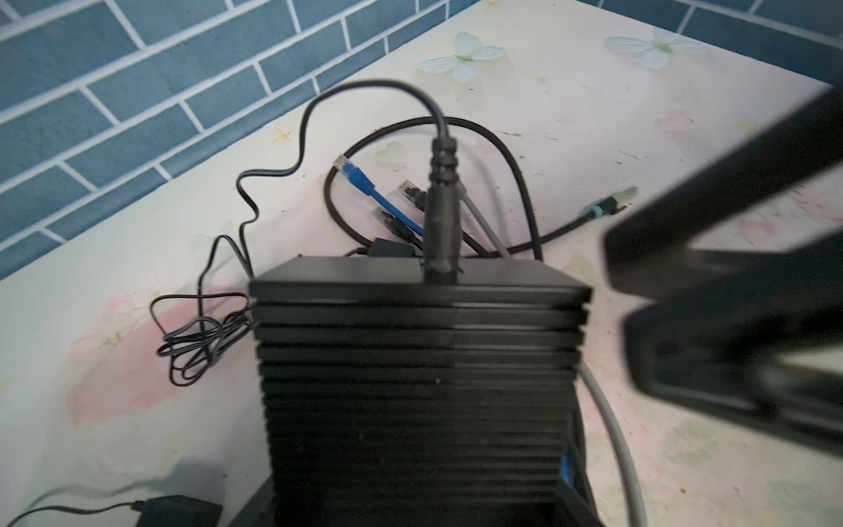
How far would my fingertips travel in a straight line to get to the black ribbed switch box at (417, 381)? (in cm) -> Around 4.9cm.
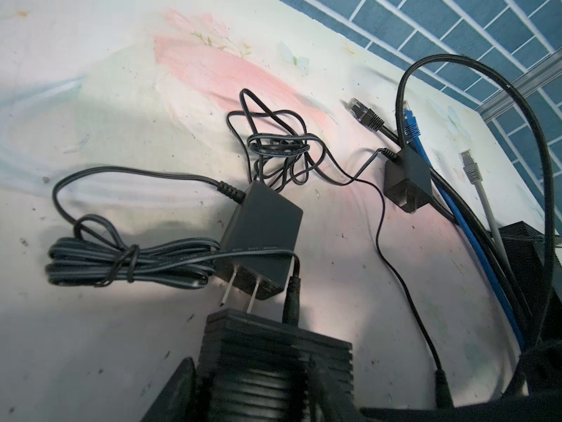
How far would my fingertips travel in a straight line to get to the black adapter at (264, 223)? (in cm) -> Around 6.2cm.
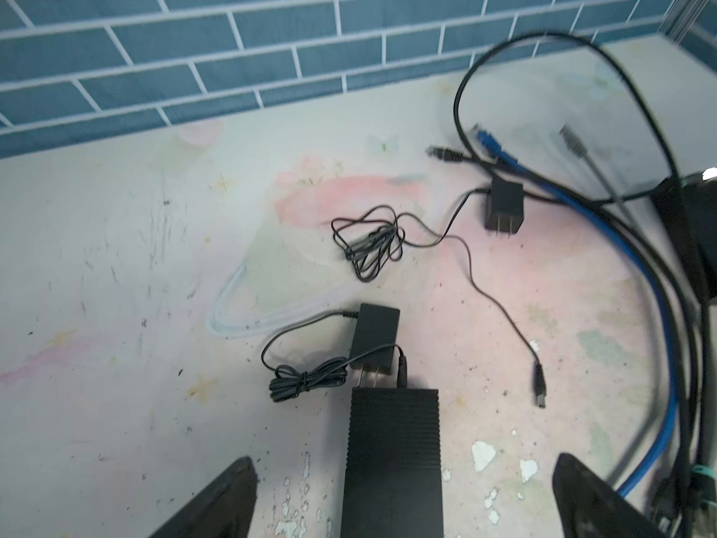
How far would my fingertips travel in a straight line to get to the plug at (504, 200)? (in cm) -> Around 28.9cm.
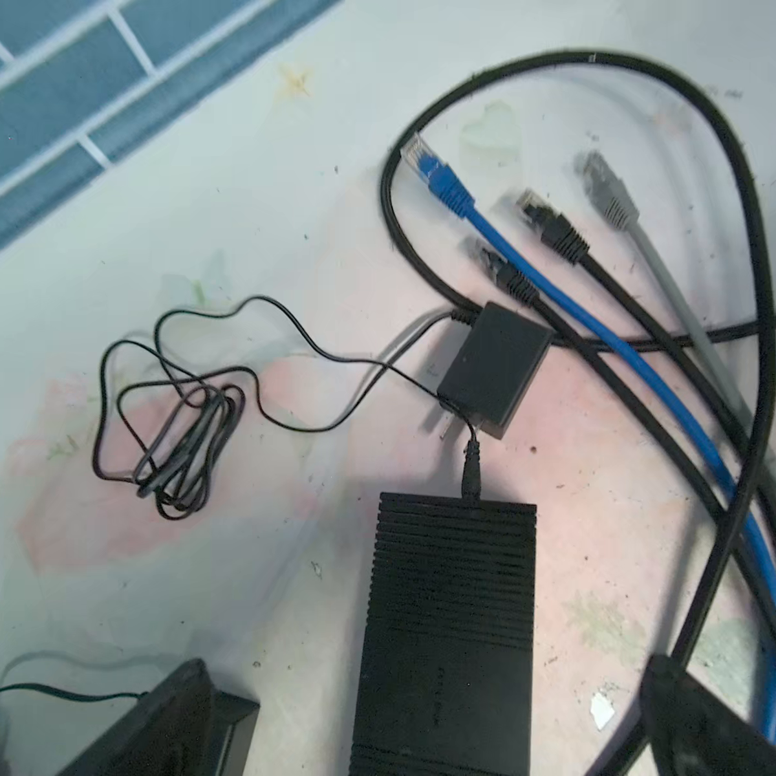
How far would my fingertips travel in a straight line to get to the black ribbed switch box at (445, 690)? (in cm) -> Around 8.3cm.
